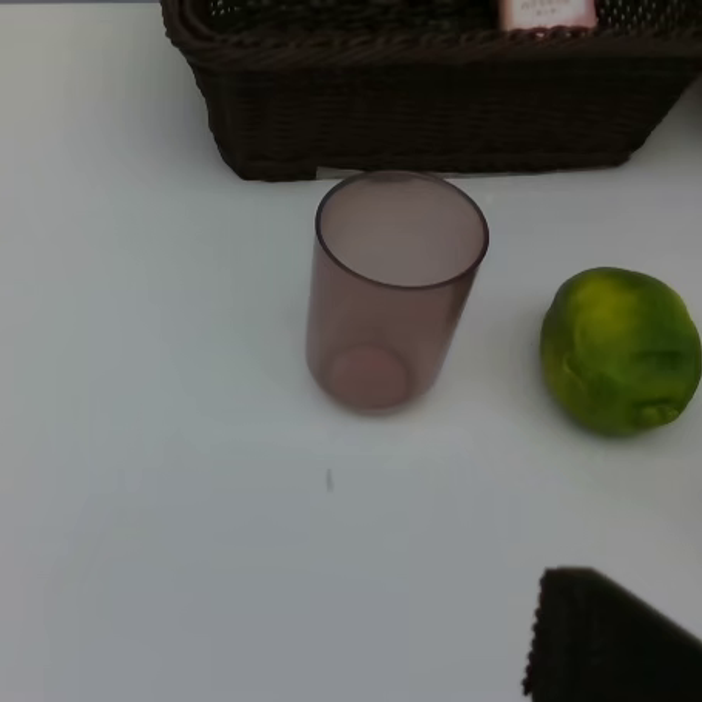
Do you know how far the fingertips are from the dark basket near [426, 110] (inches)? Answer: About 16.2 in straight-line.
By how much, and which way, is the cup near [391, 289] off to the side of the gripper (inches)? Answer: Just about 2.5 in right.
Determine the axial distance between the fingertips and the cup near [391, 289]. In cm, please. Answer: It's 23.7 cm.
